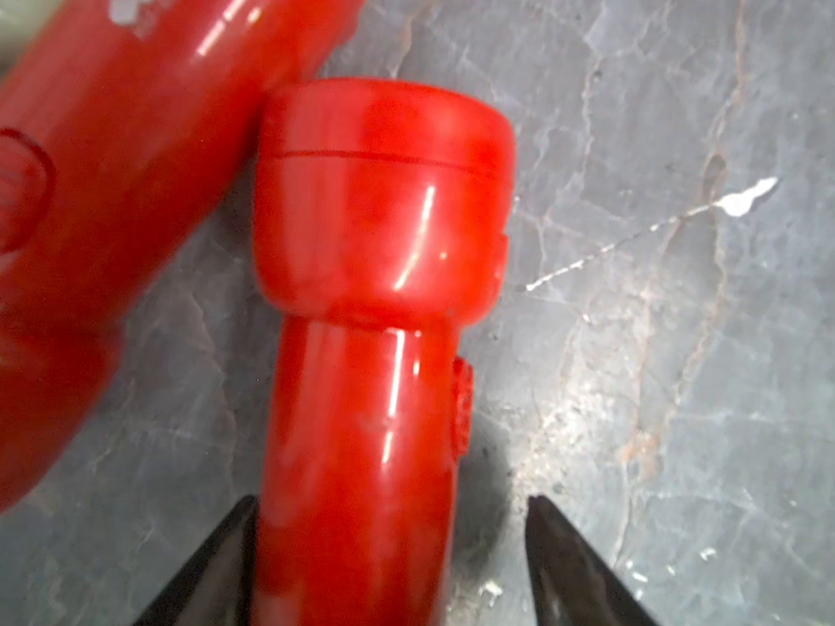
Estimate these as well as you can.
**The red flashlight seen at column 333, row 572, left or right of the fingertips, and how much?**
left by 1.0 centimeters

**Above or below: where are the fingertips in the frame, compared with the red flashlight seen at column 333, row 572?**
above

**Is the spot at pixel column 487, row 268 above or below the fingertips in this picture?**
above

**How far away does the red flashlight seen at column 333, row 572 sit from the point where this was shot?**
6.9 centimeters

